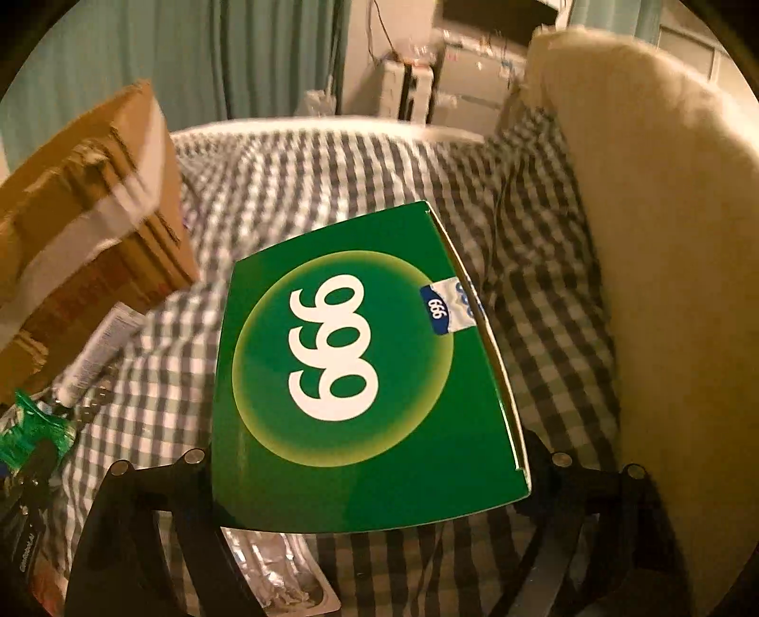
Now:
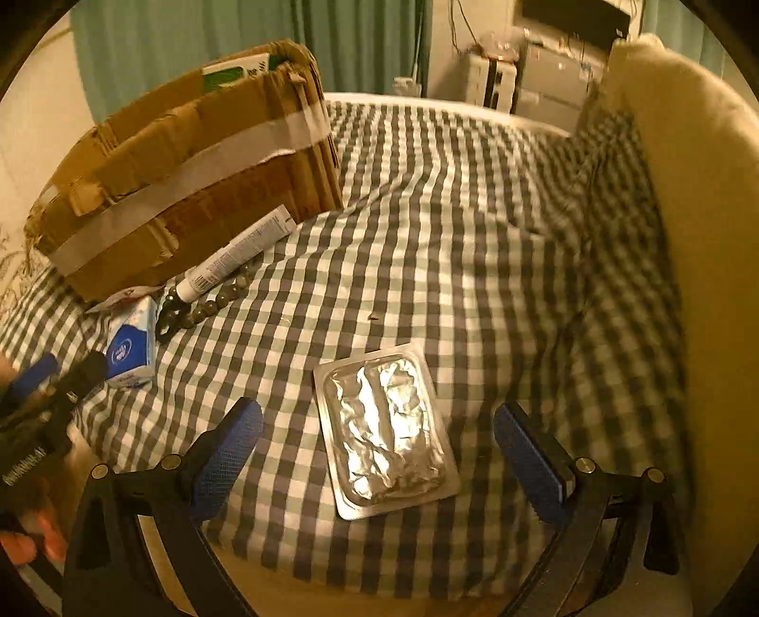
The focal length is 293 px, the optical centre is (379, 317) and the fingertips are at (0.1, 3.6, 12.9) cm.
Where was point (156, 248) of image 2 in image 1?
[29, 358]
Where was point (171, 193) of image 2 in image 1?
[23, 307]
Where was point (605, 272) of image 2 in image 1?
[515, 332]
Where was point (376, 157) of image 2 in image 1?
[240, 206]
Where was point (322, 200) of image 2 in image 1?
[169, 280]
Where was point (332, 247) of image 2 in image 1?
[183, 338]
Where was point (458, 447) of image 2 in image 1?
[333, 565]
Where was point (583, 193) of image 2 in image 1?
[490, 216]
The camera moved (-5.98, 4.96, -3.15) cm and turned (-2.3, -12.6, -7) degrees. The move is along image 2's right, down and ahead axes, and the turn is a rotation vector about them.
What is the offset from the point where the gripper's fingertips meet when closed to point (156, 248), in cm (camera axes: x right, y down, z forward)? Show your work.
Match in image 1: (29, 358)
Lens distortion: too large to triangulate
Depth by eye: about 17.6 cm
Right of the camera: about -17.5 cm
Down from the camera: about -5.5 cm
Offset = (right, down, depth) - fingertips = (-17.5, -5.5, 17.6) - (0.1, 3.6, 12.9) = (-17.6, -9.1, 4.7) cm
If I closed now, would that point be between the fingertips? no
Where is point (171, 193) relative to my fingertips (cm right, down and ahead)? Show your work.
Match in image 1: (23, 307)
Lens distortion: too large to triangulate
Depth by eye: about 15.2 cm
Right of the camera: about -14.4 cm
Down from the camera: about -8.7 cm
Offset = (right, down, depth) - fingertips = (-14.4, -8.7, 15.2) - (0.1, 3.6, 12.9) = (-14.5, -12.3, 2.3) cm
If I closed now, would that point be between the fingertips? no
